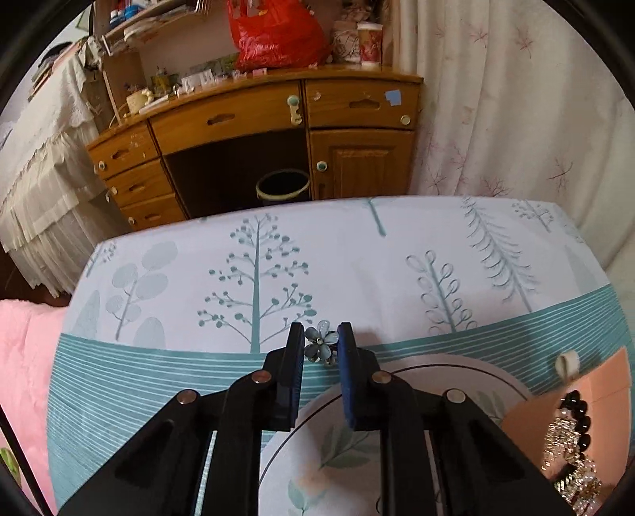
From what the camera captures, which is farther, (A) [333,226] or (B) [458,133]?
(B) [458,133]

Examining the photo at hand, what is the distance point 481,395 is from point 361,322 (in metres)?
0.09

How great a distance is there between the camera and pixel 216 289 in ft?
0.56

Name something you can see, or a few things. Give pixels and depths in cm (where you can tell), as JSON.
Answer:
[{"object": "dark bin", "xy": [283, 187], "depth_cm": 102.2}, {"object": "wooden desk", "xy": [254, 115], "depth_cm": 58.3}, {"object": "small blue flower ornament", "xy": [320, 342], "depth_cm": 13.7}, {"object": "patterned tablecloth", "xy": [254, 278], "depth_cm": 17.6}, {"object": "red bag", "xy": [274, 35]}]

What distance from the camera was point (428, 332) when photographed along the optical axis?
14.0 centimetres

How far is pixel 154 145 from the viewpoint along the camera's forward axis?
1.971ft

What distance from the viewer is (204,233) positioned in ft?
0.69

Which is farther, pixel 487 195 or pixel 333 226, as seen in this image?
pixel 487 195

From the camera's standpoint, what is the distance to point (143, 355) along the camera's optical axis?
0.14m

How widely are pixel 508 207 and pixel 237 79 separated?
2.441 feet

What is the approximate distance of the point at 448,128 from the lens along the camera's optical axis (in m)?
0.47

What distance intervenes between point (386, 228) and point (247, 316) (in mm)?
130

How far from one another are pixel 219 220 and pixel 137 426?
0.632 feet

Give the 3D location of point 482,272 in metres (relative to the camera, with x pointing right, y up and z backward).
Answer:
(0.134, -0.003, -0.164)

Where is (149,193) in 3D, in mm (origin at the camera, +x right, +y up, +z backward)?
(-632, 286, -742)

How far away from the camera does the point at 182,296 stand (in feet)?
0.56

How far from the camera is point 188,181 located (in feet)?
2.67

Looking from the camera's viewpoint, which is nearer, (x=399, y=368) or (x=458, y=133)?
(x=399, y=368)
